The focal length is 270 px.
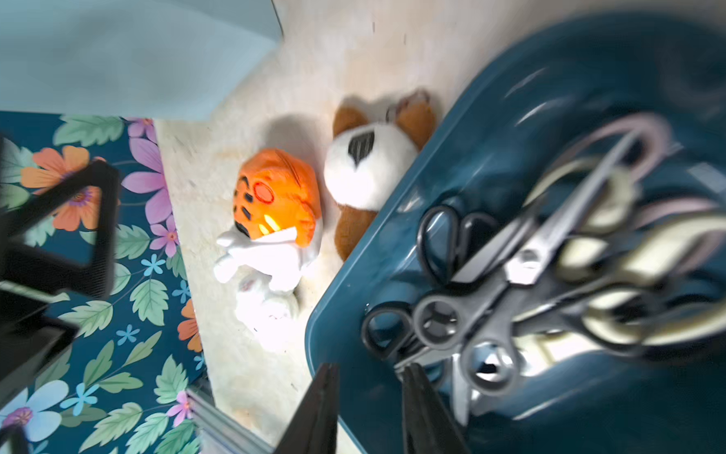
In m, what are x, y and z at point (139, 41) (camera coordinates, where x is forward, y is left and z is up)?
(0.163, 0.135, 0.104)

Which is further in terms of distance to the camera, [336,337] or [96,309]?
[96,309]

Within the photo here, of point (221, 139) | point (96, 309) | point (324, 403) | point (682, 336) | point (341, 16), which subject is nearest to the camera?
point (324, 403)

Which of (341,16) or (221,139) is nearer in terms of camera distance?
(341,16)

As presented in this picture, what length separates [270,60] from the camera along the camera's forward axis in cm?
22.6

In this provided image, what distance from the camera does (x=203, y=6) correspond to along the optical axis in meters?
0.163

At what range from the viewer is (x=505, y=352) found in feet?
0.491

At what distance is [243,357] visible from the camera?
0.360m

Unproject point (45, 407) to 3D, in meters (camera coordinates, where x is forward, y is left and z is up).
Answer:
(0.357, 0.415, -0.219)

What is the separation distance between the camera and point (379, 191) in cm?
16.1

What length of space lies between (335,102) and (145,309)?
0.451 metres

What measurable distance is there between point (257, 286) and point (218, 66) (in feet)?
0.558

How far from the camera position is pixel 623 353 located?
0.120 metres

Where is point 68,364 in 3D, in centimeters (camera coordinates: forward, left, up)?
(37.0, 40.0, -17.4)

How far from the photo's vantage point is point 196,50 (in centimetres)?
18.6

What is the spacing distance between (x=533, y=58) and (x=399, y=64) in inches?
3.87

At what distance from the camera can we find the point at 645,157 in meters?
0.120

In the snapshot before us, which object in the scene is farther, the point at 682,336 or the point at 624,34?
the point at 682,336

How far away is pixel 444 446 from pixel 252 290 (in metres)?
0.221

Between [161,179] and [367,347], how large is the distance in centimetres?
41.6

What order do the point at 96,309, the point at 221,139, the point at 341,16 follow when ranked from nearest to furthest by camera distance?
the point at 341,16 < the point at 221,139 < the point at 96,309

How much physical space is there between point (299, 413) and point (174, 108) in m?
0.258

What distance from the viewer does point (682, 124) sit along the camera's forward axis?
0.370 ft
